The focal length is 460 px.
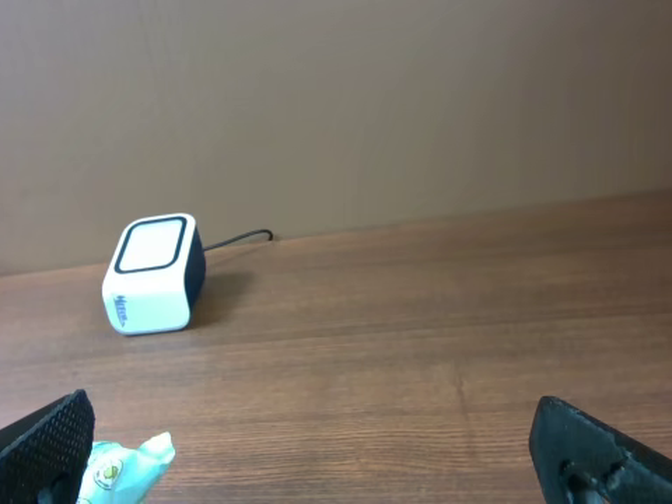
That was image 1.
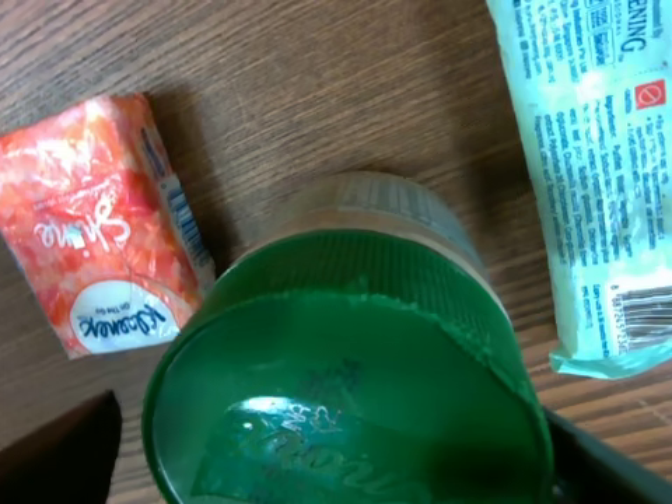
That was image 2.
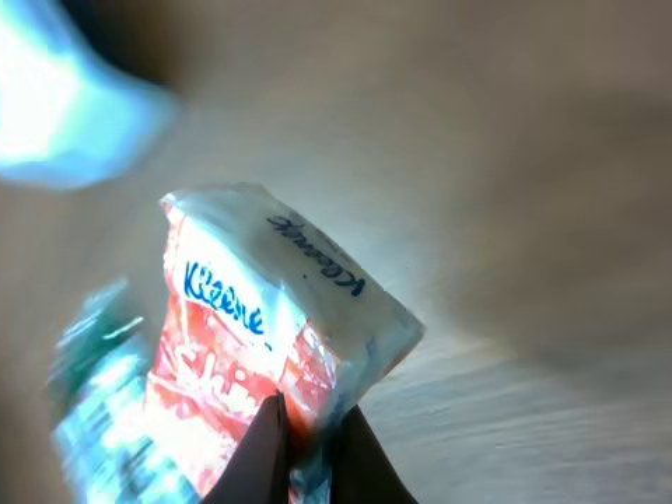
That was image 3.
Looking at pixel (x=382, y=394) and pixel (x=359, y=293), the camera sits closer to pixel (x=359, y=293).
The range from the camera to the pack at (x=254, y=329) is 9.0 centimetres.
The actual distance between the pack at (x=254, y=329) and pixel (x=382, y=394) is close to 12.5 centimetres.
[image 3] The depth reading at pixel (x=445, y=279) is 17.9 centimetres.
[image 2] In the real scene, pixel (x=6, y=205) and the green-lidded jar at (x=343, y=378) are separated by 12.0 centimetres, point to point.
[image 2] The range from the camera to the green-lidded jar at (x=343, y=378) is 6.6 centimetres.
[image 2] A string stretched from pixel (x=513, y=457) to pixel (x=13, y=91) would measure 17.3 centimetres.
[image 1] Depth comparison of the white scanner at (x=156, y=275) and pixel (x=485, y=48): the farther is pixel (x=485, y=48).
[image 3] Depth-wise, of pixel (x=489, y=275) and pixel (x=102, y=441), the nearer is pixel (x=489, y=275).
